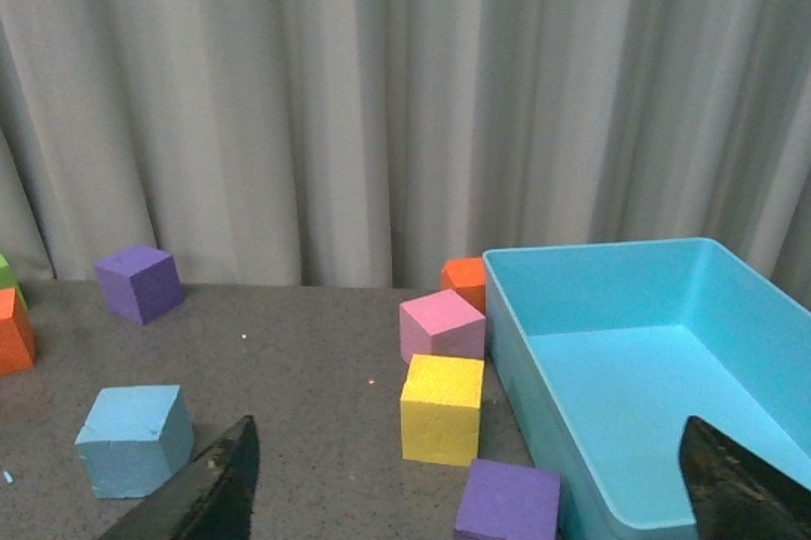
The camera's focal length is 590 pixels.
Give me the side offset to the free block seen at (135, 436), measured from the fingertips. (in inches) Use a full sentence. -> For the fingers to line up with the free block seen at (135, 436), the hand should shift 7.9 inches left.
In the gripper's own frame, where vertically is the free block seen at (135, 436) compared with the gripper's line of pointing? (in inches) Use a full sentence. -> The vertical component of the free block seen at (135, 436)'s offset from the gripper axis, in the wrist image, is 8.7 inches down.
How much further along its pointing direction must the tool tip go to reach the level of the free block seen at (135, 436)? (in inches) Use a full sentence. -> For the fingertips to be even with the free block seen at (135, 436), the arm must advance 9.2 inches.
